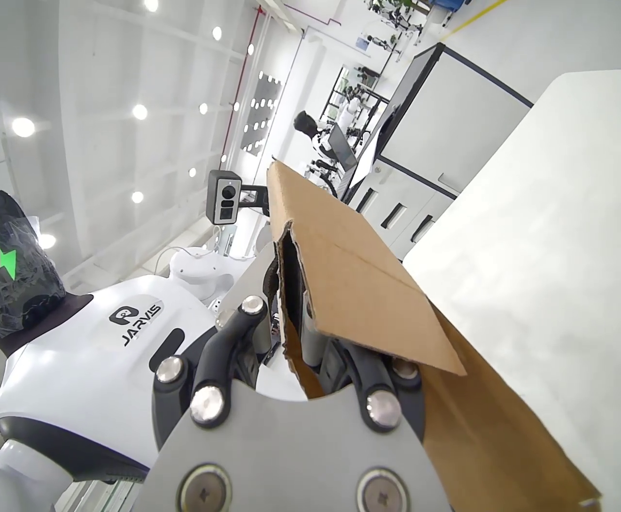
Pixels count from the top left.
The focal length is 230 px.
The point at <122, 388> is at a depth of 11in.
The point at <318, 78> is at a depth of 218in.
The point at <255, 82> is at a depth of 231in.
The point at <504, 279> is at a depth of 15in.
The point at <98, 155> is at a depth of 141in.
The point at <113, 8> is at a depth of 114in.
